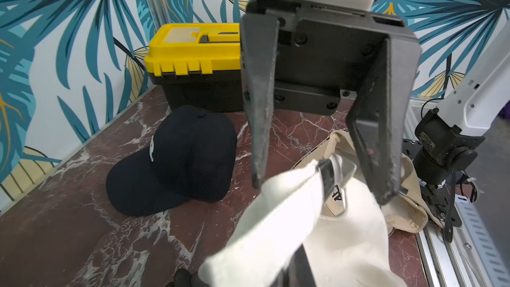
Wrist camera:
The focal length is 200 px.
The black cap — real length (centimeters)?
24.6cm.

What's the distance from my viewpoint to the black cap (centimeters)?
34.1cm.

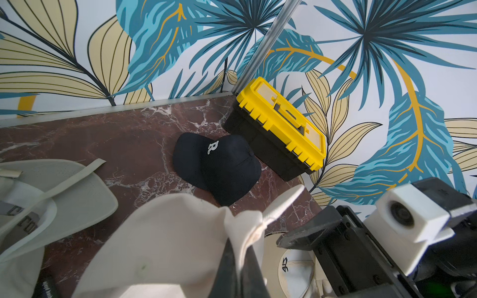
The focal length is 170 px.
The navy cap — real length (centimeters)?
24.2cm.

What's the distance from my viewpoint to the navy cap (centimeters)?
42.9cm.

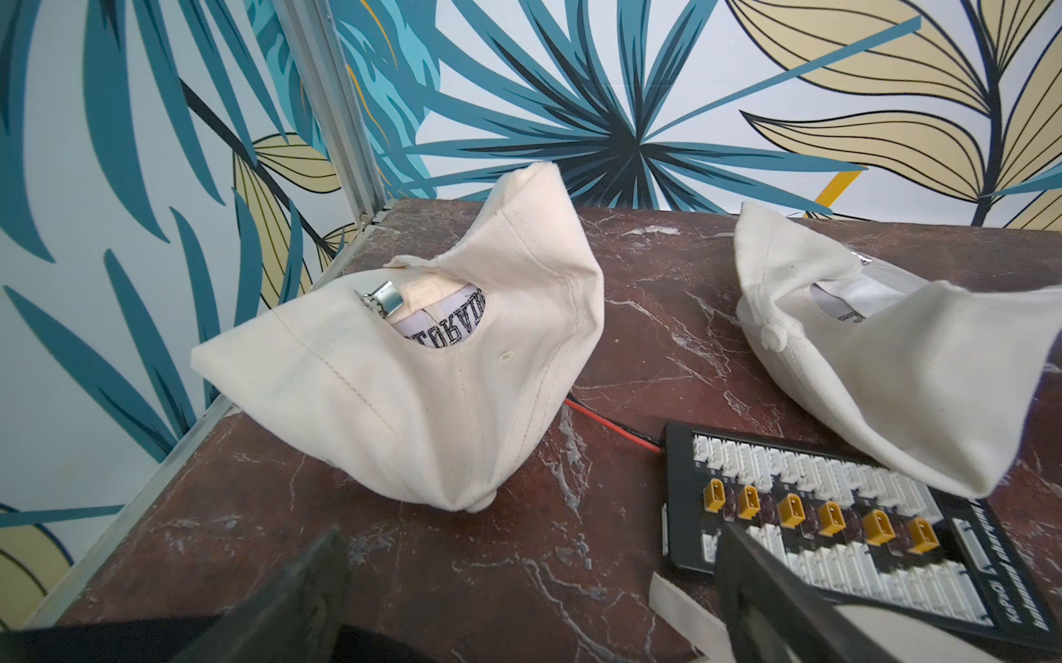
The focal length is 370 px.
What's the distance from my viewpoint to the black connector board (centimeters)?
16.5cm.

